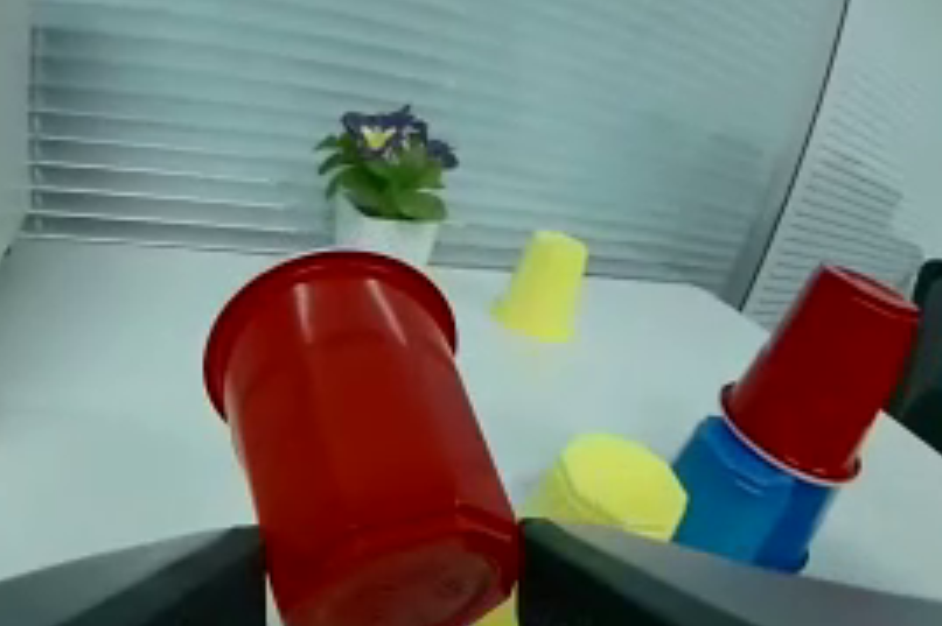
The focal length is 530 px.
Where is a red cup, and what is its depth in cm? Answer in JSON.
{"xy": [386, 526], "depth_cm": 8.4}
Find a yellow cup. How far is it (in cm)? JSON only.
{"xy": [534, 306], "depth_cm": 41.8}
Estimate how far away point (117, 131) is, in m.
0.401
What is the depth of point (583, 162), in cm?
55.7
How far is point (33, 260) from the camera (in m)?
0.350
